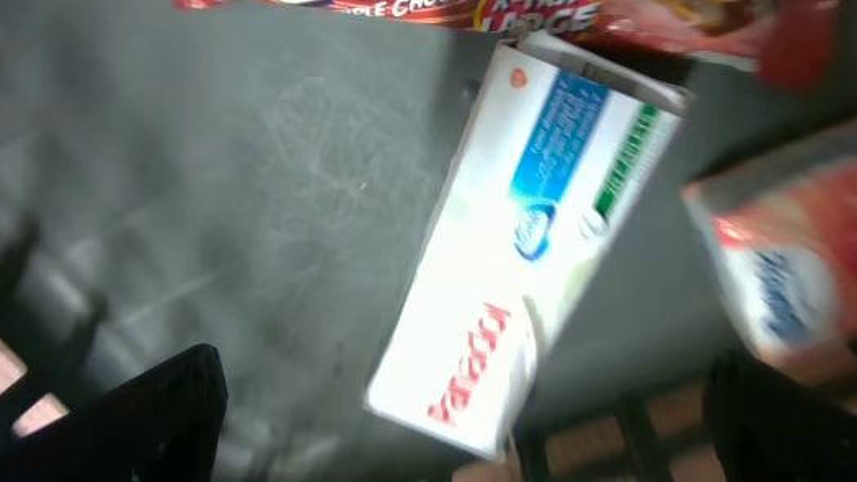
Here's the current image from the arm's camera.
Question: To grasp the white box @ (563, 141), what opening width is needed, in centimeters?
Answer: Something like 4.6cm.

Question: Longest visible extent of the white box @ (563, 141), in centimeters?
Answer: Around 12.7cm long.

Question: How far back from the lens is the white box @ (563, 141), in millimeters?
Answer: Roughly 136mm.

